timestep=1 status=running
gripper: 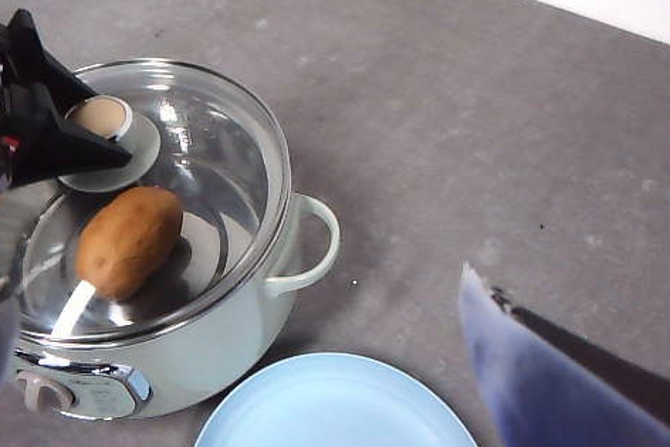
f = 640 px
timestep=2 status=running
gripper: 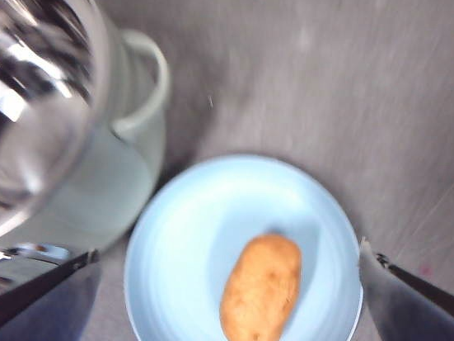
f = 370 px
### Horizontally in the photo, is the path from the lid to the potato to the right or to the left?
right

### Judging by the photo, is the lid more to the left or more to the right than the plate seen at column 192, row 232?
left

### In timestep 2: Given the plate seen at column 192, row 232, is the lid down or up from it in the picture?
up

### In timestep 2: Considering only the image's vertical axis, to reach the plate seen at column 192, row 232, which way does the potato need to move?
up

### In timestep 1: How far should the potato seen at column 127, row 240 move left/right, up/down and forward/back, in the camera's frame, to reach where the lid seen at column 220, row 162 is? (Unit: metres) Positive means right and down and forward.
0.064, -0.056, 0.058

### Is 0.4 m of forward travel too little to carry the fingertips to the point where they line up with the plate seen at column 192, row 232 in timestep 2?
no

